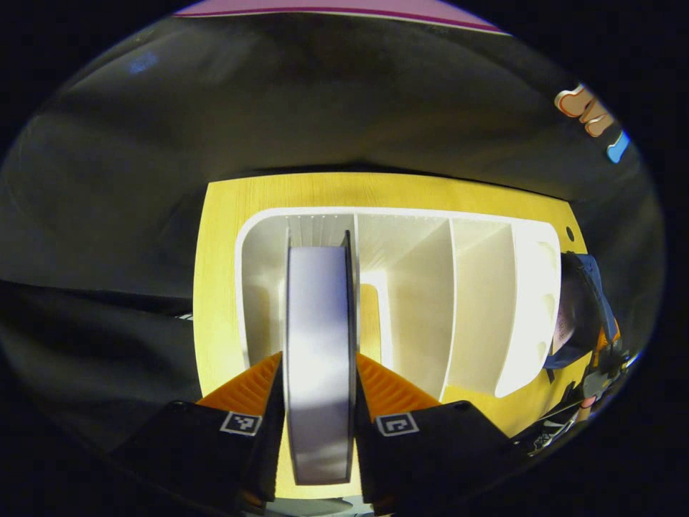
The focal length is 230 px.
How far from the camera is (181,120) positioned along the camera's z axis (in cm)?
16.7

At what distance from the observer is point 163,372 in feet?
1.276

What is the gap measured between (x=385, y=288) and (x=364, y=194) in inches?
7.37

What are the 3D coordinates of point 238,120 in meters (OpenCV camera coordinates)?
(-0.121, -0.189, 0.207)

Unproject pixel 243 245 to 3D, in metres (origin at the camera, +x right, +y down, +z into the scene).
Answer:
(-0.067, -0.010, 0.143)

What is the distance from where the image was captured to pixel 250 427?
0.187 ft

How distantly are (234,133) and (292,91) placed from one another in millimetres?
103

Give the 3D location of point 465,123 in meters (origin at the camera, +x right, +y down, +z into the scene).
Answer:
(0.176, -0.212, 0.236)

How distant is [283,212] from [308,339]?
0.320 feet

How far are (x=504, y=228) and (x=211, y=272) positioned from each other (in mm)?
401

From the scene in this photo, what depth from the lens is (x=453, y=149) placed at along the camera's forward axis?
1.024 ft

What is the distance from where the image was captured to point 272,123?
228 millimetres

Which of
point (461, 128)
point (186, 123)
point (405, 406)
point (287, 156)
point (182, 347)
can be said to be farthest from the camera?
point (182, 347)

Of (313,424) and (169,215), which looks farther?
(169,215)

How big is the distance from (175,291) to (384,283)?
1.581 feet

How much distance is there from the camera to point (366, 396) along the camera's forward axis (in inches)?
3.65

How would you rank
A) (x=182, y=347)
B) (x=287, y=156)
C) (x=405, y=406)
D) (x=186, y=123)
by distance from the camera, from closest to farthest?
(x=405, y=406) → (x=186, y=123) → (x=287, y=156) → (x=182, y=347)

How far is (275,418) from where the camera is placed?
80 millimetres

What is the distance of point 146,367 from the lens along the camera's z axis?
337 millimetres

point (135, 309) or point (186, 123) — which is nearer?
point (186, 123)

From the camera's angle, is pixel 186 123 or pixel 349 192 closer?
pixel 186 123

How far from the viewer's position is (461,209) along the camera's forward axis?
42.8 cm

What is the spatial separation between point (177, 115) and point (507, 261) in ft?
1.354
